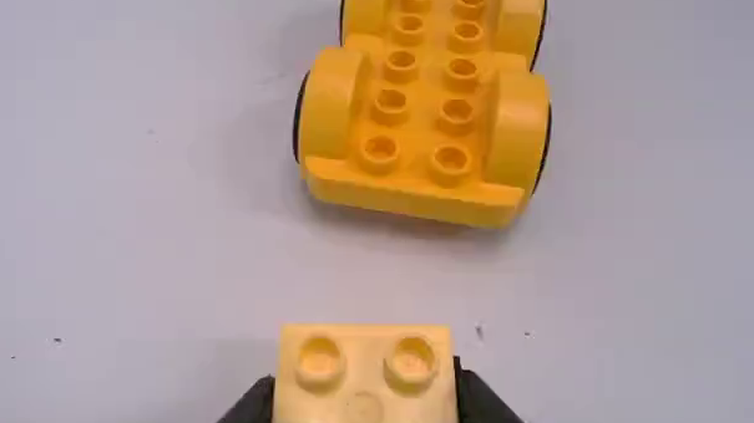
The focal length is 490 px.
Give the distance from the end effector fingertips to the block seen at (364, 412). 11 mm
